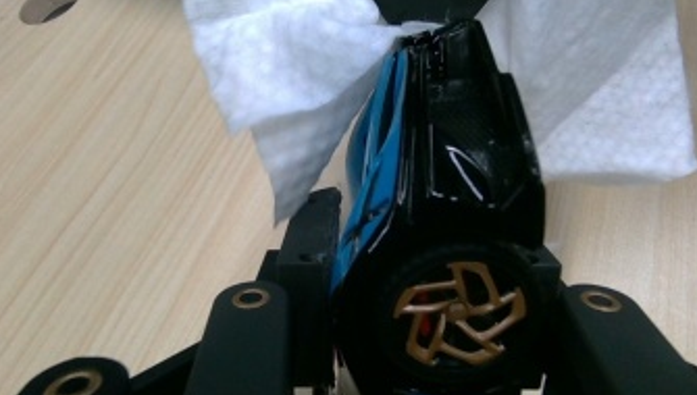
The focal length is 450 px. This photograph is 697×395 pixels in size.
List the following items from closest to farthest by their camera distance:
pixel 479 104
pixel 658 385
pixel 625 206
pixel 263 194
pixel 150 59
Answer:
1. pixel 658 385
2. pixel 479 104
3. pixel 625 206
4. pixel 263 194
5. pixel 150 59

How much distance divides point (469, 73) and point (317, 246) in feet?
0.13

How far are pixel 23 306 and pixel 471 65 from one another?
0.24m

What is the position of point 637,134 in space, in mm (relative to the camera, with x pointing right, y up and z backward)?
(75, 16, -115)

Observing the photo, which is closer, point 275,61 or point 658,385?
point 658,385

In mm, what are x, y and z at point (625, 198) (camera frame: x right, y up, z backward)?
(115, 0, -184)

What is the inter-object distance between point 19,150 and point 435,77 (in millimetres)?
286

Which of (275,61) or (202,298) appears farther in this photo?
(202,298)

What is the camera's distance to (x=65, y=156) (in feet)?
0.85

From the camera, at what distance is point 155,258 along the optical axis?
214mm

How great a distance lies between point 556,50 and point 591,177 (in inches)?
1.46

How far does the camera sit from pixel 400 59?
76 millimetres

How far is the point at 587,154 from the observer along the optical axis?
0.12 meters

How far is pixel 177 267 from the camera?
21.0 centimetres

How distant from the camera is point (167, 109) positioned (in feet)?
0.85

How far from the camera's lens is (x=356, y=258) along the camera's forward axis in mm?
73

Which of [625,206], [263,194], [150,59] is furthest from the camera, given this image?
[150,59]

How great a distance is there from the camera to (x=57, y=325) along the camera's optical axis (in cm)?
20.7

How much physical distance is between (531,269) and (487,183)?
1.5 cm

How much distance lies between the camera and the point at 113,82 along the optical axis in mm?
282

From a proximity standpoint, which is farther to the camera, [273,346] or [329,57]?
[329,57]

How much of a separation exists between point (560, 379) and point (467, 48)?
55 mm

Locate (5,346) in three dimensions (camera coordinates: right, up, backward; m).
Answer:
(-0.157, -0.068, -0.208)
